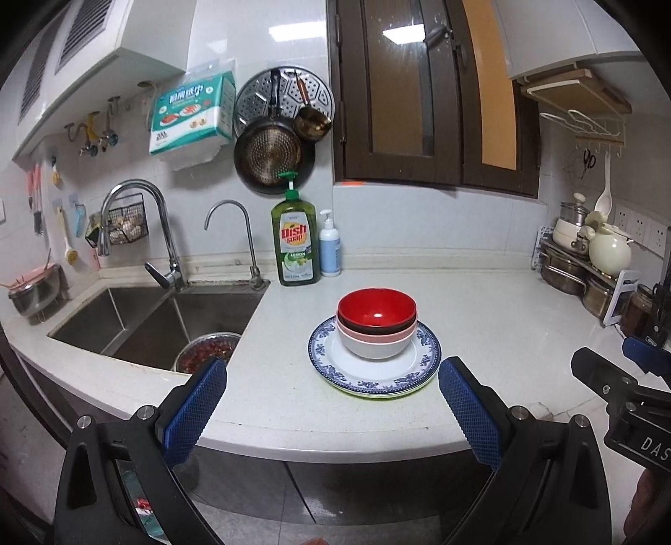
Input: Please determine how far apart the steel sink at pixel (126, 319) and the blue-rimmed plate at pixel (357, 371) are. Reply in plain English.
Output: Estimated: 39.3 inches.
Input: Please give distance of the green dish soap bottle at pixel (296, 243) from point (502, 116). Reply in plain English.
Output: approx 31.8 inches
Input: Can you tell how far the red bowl at pixel (376, 308) is from the camera? Reply in plain English.
Output: Looks like 16.8 inches.
Input: what's the real distance the pump bottle at pixel (330, 247) to point (503, 327)
Reply in plain English.
Output: Close to 18.3 inches.
Input: Quick one: the pump bottle at pixel (330, 247) nearer the lens than the blue-rimmed plate at pixel (357, 371)?
Output: no
